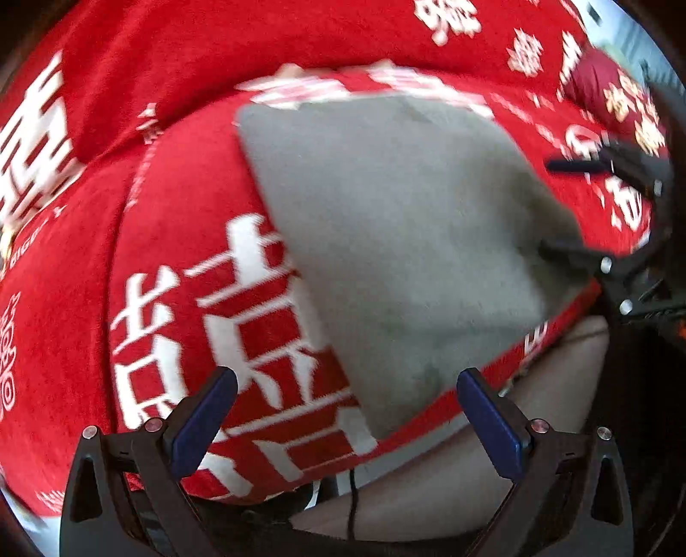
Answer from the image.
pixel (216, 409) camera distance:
88 millimetres.
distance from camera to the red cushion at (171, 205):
199 millimetres.
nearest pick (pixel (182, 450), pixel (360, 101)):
Pixel (182, 450).
